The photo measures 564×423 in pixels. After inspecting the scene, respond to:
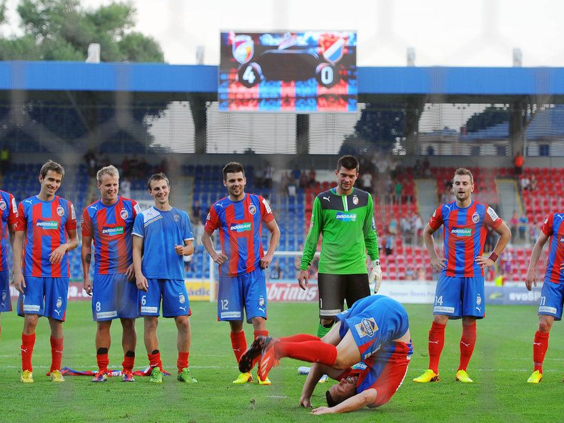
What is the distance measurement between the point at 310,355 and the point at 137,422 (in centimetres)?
94

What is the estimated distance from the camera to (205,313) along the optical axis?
26.9m

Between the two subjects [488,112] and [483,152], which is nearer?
[483,152]

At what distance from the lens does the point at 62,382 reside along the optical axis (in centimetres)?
1060

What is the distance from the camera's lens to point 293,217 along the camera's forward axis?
105 ft

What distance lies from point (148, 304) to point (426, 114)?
2932mm

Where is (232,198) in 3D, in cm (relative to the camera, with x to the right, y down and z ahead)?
(-39, -10, 1164)

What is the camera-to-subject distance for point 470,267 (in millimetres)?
11760

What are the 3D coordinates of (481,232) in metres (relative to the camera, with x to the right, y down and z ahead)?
(1.61, 0.17, 11.90)

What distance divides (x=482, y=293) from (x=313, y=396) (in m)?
2.58

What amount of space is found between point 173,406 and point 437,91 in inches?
104

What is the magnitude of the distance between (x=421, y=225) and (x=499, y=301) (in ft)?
9.77

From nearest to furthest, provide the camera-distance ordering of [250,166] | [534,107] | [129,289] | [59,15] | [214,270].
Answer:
[59,15]
[534,107]
[129,289]
[250,166]
[214,270]

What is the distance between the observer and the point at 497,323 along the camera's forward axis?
80.3 ft

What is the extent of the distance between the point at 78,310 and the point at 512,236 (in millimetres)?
9089

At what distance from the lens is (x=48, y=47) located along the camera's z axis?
7.14 m

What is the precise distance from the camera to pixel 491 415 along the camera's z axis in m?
8.26

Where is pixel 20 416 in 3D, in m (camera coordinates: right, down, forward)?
(-1.40, 1.10, 7.91)

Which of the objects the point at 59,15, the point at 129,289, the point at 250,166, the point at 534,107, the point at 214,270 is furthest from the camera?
the point at 214,270

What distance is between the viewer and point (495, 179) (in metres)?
23.2

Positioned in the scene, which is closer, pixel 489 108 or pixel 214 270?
pixel 489 108

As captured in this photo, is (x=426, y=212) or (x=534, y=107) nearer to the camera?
(x=534, y=107)

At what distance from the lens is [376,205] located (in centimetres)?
3597
